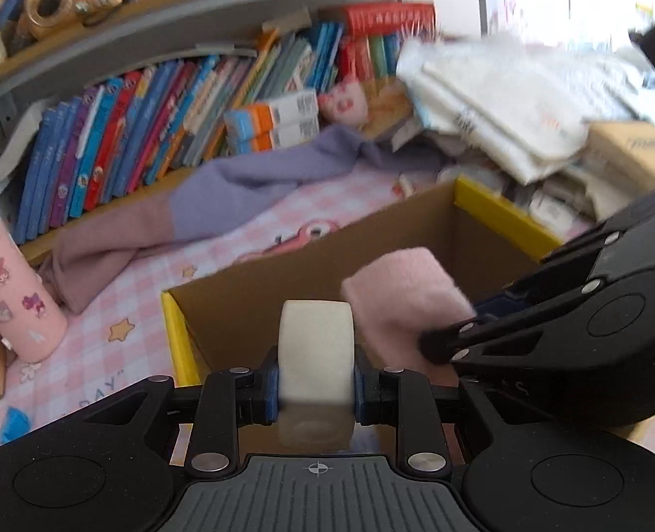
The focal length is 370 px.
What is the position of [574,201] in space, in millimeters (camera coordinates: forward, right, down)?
(403, 325, -84)

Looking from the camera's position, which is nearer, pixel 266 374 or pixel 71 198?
pixel 266 374

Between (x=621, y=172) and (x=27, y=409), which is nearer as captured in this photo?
(x=27, y=409)

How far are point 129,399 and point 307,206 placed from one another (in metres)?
0.436

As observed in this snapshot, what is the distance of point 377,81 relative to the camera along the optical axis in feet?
2.181

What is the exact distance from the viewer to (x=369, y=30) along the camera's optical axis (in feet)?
1.956

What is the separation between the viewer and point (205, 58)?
48.6cm

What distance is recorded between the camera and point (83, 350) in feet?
1.116

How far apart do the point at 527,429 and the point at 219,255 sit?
1.360 feet

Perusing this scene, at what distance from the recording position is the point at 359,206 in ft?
1.586

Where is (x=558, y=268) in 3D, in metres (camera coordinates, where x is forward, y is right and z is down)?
(0.146, 0.105, 0.001)

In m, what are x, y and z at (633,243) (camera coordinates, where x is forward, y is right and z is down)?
(0.103, 0.114, -0.008)

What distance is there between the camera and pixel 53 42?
12.12 inches

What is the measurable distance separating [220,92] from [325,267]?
42.1cm

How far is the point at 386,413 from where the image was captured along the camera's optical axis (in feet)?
0.321

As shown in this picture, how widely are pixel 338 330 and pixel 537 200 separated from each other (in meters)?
0.415

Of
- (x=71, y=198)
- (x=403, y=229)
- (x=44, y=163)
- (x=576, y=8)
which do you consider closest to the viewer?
(x=403, y=229)

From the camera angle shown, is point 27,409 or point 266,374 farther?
point 27,409

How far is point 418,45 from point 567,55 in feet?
3.471

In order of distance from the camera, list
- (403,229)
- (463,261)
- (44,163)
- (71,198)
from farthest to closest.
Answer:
(71,198), (44,163), (463,261), (403,229)

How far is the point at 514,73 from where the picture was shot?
1.679ft

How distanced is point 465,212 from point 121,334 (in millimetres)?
363

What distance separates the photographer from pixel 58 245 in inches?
16.40
